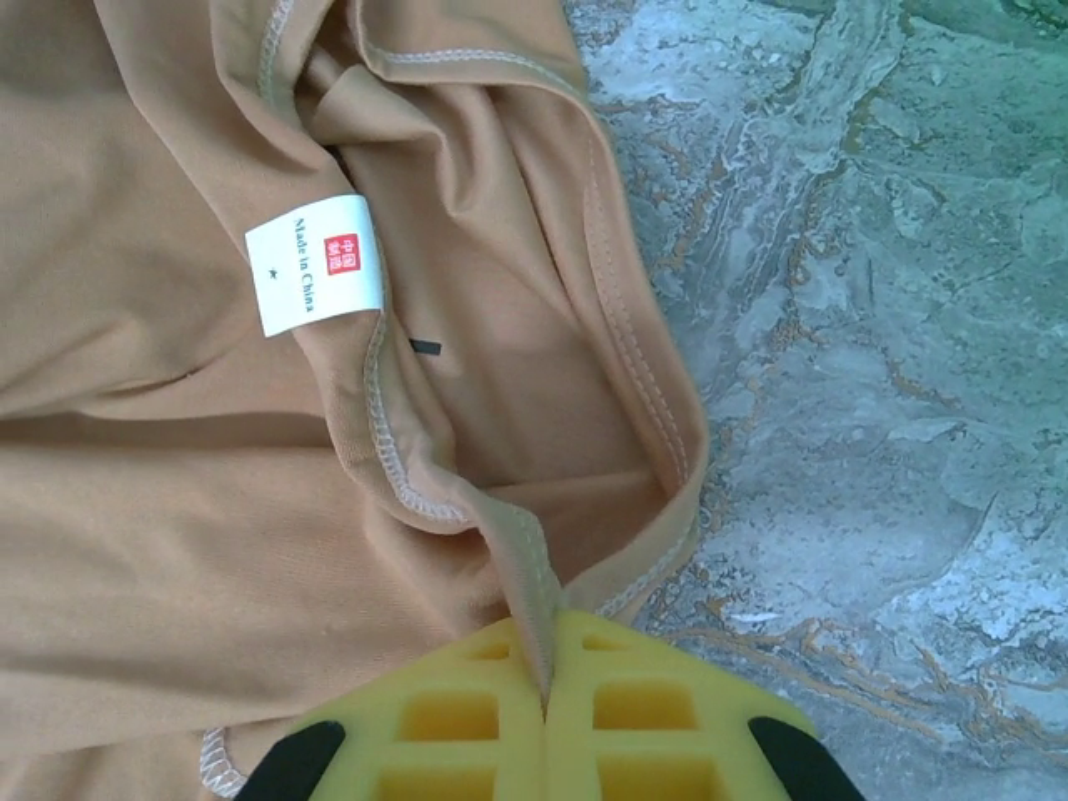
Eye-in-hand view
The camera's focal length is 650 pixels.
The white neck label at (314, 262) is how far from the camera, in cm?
approximately 14.5 cm
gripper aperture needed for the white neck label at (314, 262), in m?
approximately 0.029 m
